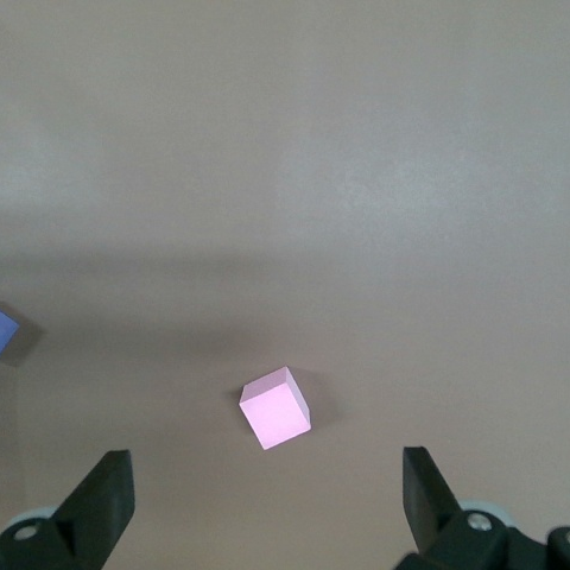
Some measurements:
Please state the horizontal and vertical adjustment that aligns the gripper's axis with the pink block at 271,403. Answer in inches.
The gripper should go 0.7 inches to the left and 4.3 inches down.
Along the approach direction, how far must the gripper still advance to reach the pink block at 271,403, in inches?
Around 13.3 inches to go.
